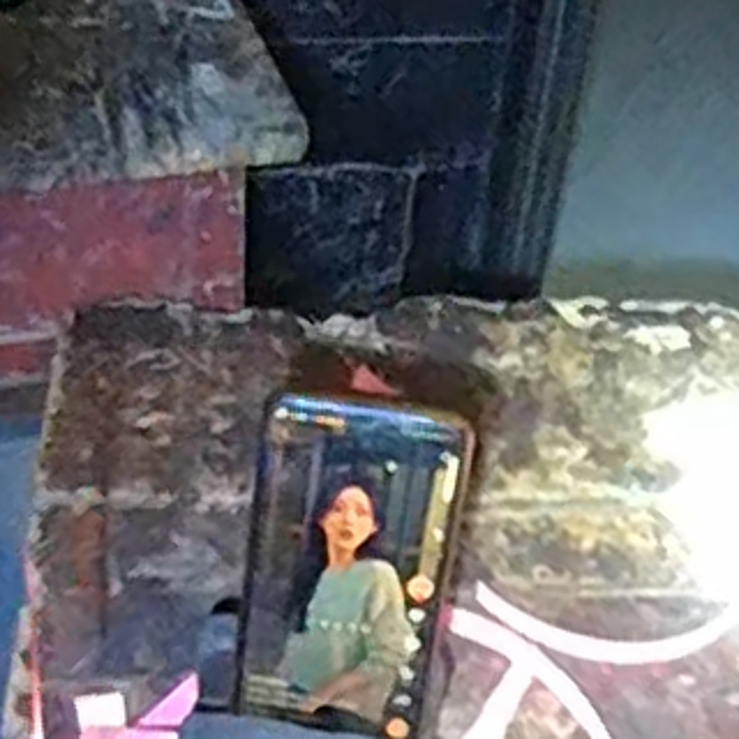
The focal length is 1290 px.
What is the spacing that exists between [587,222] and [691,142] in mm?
228

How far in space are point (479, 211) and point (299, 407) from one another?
0.86 metres

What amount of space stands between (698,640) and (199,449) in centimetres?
27.4

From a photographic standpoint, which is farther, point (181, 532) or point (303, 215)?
point (303, 215)

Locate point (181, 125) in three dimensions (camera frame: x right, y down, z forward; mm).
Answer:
(-108, -139, 723)

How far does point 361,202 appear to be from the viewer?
1.31 meters

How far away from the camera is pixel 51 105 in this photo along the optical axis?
735mm

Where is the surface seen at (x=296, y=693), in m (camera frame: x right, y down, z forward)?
(-0.030, 0.130, 0.537)

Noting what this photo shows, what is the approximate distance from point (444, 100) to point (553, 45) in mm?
116

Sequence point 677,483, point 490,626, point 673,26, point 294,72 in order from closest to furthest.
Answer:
point 490,626, point 677,483, point 294,72, point 673,26

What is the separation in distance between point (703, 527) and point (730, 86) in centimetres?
172.0

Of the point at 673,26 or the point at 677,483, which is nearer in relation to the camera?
the point at 677,483

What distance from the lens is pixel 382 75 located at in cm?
123.2

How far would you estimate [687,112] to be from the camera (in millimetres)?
2276

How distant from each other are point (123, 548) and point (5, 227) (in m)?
0.23

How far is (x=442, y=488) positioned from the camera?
49.8cm

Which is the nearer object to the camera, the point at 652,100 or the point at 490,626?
the point at 490,626

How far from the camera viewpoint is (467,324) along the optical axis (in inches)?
31.75

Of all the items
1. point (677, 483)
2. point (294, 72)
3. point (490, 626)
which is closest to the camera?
point (490, 626)

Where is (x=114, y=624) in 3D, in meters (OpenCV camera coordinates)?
(-0.124, 0.122, 0.634)

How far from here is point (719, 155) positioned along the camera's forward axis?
228.7 cm

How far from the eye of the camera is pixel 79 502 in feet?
2.25

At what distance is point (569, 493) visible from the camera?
72.7cm
